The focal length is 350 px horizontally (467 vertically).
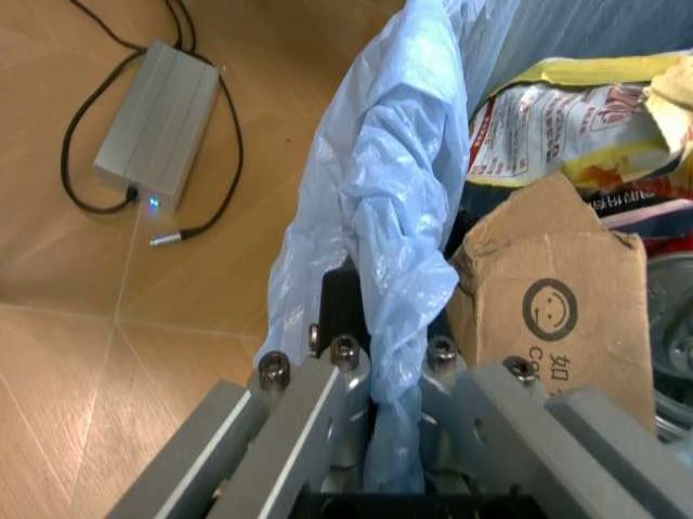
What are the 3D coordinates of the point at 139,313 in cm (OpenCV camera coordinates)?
(-35.1, 6.8, 60.1)

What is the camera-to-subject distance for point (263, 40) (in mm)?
866

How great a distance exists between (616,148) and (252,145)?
748 mm

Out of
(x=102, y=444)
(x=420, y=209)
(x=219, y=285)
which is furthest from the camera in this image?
(x=219, y=285)

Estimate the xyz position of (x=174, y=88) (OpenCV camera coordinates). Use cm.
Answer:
(-33.7, -25.9, 70.0)

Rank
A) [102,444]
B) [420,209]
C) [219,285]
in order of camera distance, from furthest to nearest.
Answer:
[219,285] → [102,444] → [420,209]

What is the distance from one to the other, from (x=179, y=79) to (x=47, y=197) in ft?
0.935

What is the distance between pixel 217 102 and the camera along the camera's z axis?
767 mm

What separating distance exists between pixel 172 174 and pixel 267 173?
0.630ft

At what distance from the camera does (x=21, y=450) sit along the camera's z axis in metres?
0.500

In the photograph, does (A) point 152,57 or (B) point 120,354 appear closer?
(B) point 120,354

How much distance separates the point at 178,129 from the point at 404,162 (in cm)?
70.2

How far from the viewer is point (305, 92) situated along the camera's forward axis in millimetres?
863

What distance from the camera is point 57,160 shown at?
0.629 metres

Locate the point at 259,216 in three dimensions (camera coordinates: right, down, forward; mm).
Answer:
(-173, -68, 726)

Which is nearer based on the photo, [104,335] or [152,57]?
[104,335]

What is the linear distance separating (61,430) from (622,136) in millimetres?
690

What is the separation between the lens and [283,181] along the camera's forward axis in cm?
76.9

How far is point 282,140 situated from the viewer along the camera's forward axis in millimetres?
799

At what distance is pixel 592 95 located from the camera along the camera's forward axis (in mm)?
98

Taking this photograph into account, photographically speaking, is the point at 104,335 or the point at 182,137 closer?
the point at 104,335

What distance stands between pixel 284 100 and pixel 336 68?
0.573ft

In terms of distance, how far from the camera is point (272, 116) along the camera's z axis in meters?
0.809
